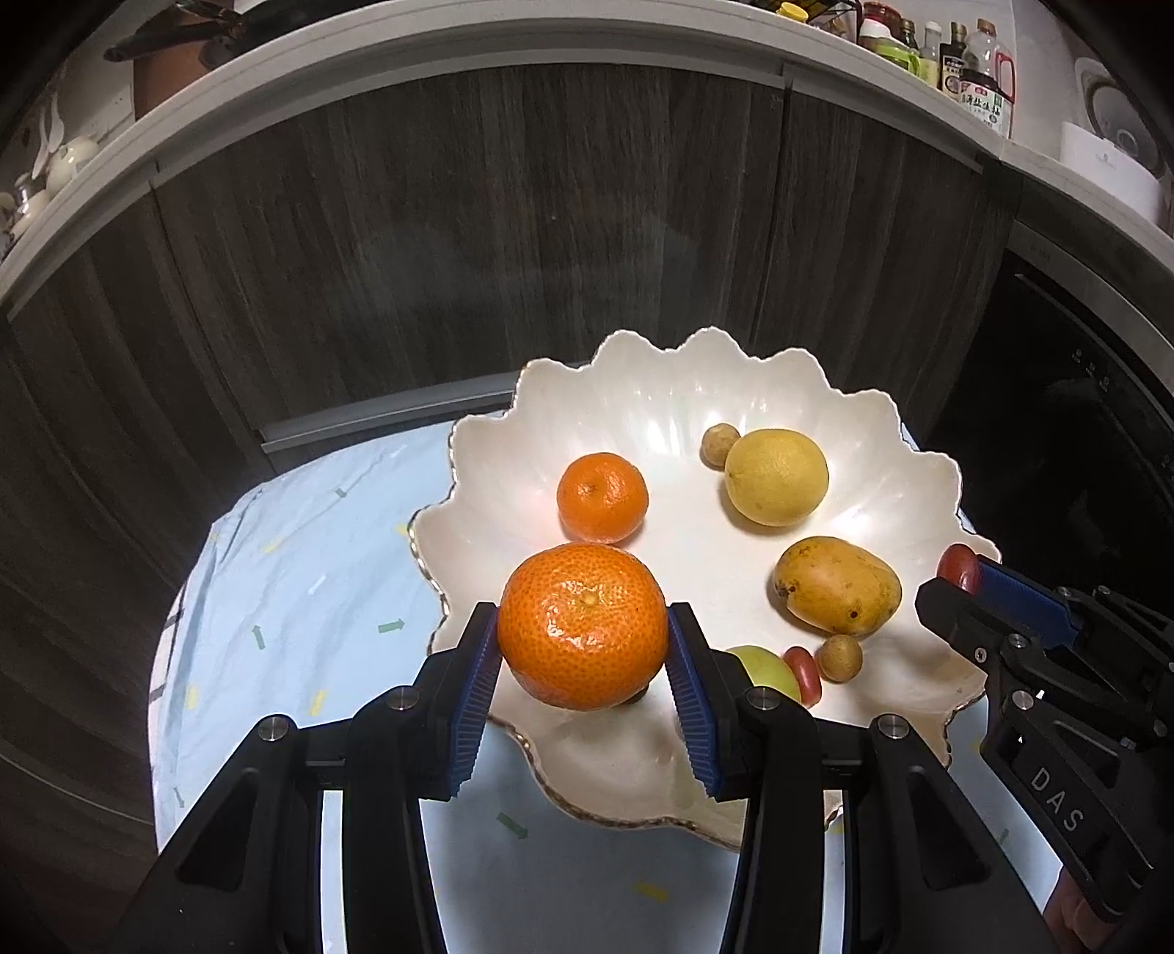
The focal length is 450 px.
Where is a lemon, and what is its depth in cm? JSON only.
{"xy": [775, 475], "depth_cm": 21.6}
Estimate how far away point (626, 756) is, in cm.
15.4
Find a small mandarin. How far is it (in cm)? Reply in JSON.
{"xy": [602, 495], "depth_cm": 22.1}
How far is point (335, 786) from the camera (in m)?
0.060
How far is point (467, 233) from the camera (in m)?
0.333
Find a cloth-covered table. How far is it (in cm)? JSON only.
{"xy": [293, 573], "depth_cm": 23.6}
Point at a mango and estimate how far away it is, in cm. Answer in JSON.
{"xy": [837, 583], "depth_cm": 18.5}
